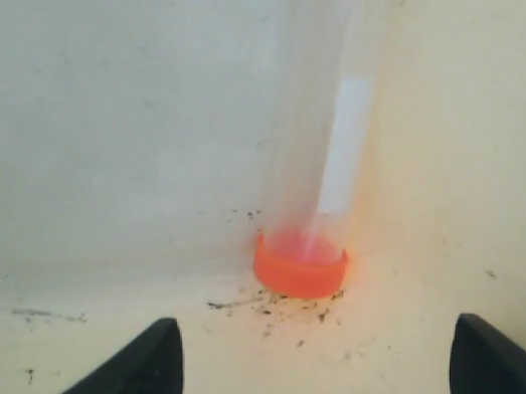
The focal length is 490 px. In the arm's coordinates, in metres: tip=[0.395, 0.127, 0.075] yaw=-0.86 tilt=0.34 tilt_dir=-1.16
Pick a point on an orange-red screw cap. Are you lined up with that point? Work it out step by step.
Orange-red screw cap: pixel (298, 266)
Spot straight below the gripper: (252, 219)
Error right in the image ≈ 0.017 m
Error up in the image ≈ -0.021 m
Image right, in the arm's axes = (cos(yaw), sin(yaw)) = (cos(-0.86), sin(-0.86)) = (0.652, -0.758)
Image up, in the arm's axes = (-sin(yaw), cos(yaw)) = (0.758, 0.652)
Move = error right × image right + error up × image up = 0.017 × (0.652, -0.758) + (-0.021) × (0.758, 0.652) = (-0.005, -0.027) m
Target = tip + move = (0.395, 0.127) + (-0.005, -0.027) = (0.390, 0.100) m
Distance to move = √((-0.005)² + (-0.027)²) = 0.027 m
Lined up (within 0.02 m)? 0.027 ≥ 0.02, so no
